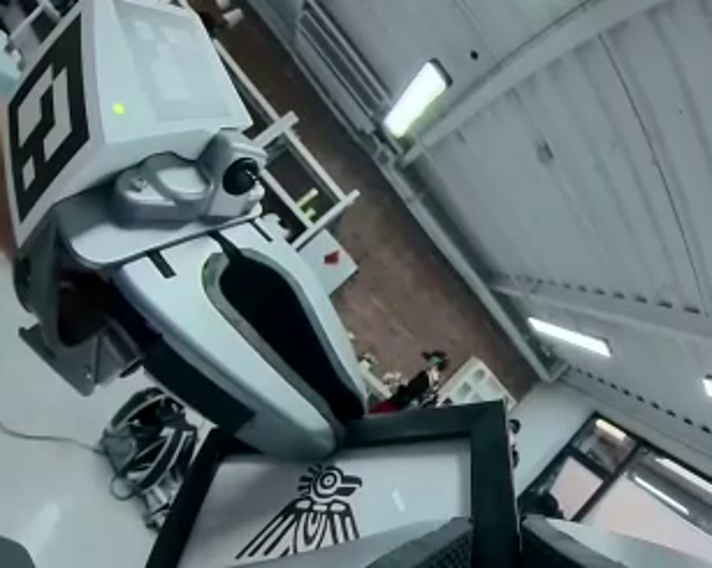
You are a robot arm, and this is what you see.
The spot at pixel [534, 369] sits 465.1 centimetres from the camera.
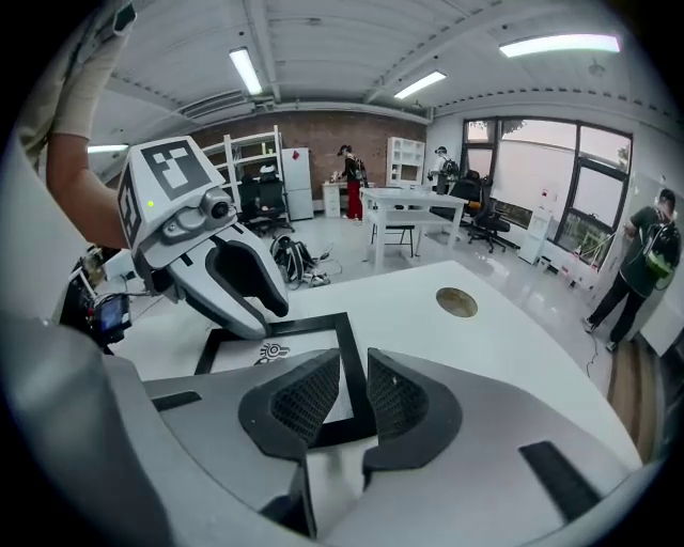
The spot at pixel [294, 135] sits 296.9 centimetres from the camera.
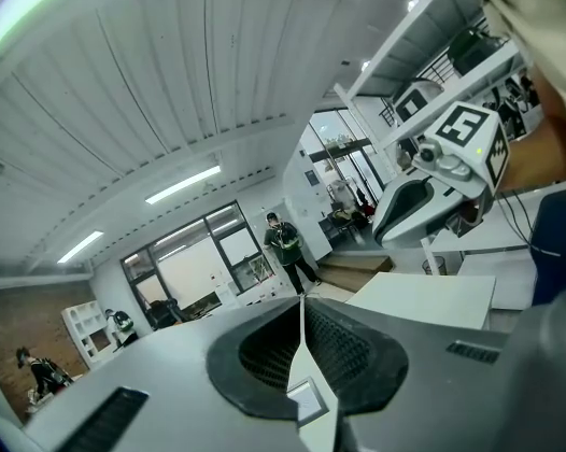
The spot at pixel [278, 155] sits 368.6 centimetres from the camera.
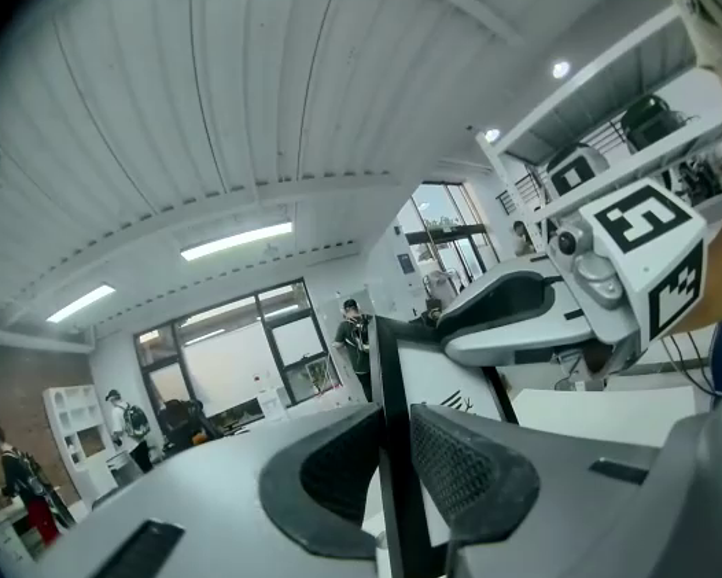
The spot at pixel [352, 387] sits 331.0 centimetres from the camera.
